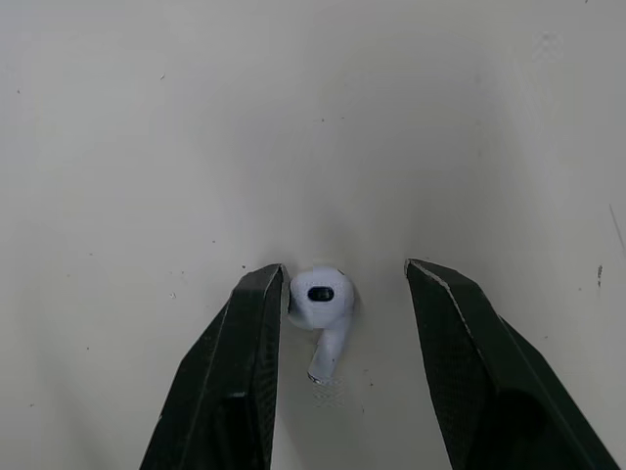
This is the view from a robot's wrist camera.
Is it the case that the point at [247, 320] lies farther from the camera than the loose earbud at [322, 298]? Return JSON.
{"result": false}
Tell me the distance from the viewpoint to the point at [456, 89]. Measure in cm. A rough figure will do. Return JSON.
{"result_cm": 10}
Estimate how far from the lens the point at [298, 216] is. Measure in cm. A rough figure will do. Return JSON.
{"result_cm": 10}
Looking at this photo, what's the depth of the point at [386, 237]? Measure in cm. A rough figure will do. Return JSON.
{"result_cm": 10}
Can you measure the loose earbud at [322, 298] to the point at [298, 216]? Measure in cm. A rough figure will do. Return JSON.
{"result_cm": 2}
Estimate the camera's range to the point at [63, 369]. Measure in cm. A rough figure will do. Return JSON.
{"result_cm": 11}
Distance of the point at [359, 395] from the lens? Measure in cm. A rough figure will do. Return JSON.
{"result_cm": 10}
